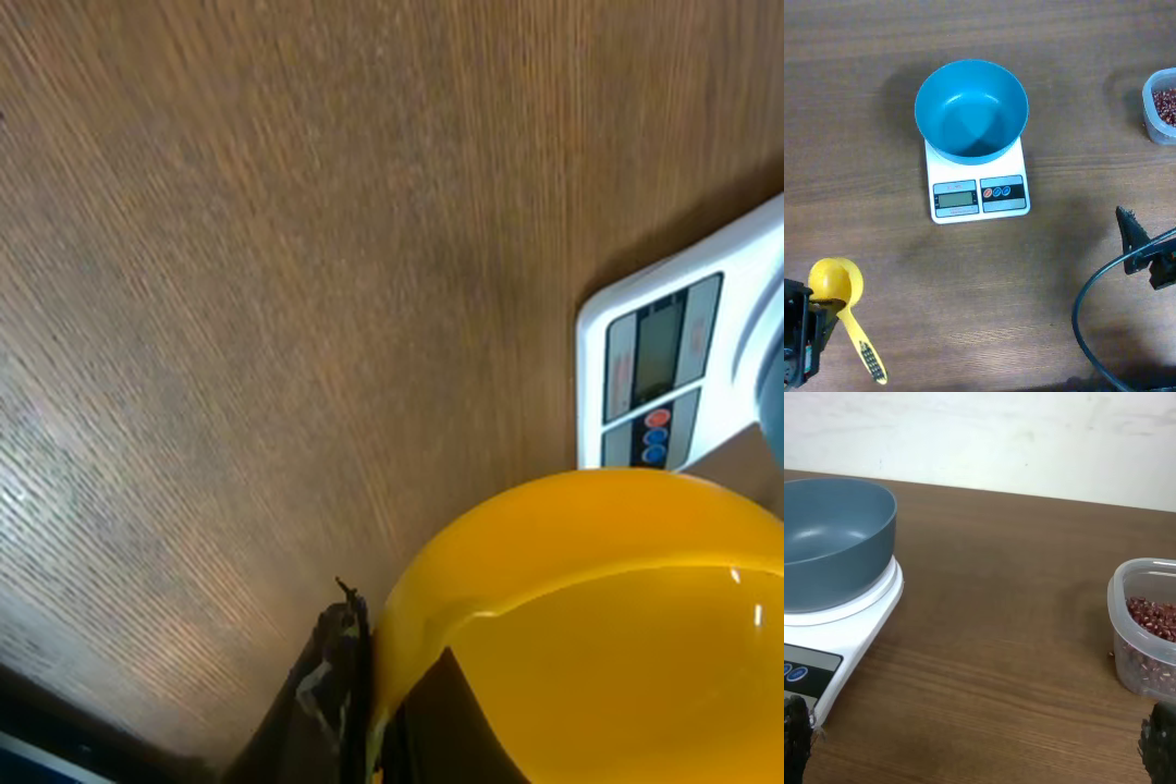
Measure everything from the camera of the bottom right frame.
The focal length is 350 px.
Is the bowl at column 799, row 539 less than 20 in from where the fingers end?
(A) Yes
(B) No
A
